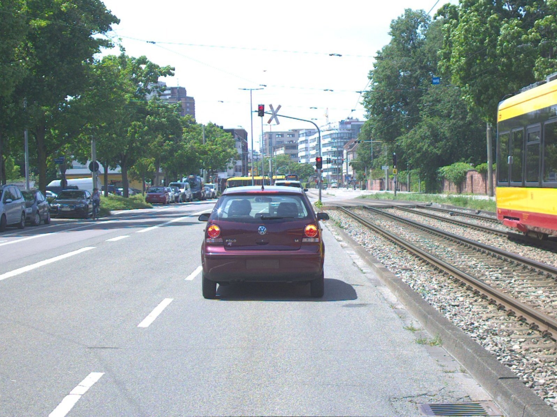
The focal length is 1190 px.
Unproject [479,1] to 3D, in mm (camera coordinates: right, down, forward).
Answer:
(11078, -11301, 65532)

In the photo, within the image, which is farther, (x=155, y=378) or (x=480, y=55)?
(x=480, y=55)

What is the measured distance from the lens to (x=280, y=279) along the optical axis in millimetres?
14792

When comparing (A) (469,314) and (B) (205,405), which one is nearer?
(B) (205,405)

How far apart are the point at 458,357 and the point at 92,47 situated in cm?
4683

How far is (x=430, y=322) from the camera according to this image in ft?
42.3

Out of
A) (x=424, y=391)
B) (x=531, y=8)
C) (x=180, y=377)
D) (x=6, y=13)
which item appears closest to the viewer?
(x=424, y=391)

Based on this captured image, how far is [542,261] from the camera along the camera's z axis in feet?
72.5

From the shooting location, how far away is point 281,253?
1481cm

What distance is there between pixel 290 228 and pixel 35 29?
33.2 metres

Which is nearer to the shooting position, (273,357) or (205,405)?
(205,405)

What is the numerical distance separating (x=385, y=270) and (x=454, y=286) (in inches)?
107

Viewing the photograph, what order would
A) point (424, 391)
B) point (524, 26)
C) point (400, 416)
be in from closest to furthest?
point (400, 416) → point (424, 391) → point (524, 26)

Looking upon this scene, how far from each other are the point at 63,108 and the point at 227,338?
5217cm

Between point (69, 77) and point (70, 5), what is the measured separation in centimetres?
330

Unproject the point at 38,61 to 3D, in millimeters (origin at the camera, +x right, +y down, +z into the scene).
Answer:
(-11040, -6739, 54877)

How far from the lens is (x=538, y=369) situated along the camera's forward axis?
9367 mm

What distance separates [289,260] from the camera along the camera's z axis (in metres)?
14.7

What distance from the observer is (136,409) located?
8.18 meters

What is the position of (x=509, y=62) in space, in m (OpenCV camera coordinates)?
(12.32, -7.77, 63.53)

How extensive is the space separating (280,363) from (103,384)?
68.6 inches

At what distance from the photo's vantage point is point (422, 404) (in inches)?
335

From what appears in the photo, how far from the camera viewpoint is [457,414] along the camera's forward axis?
27.0 ft
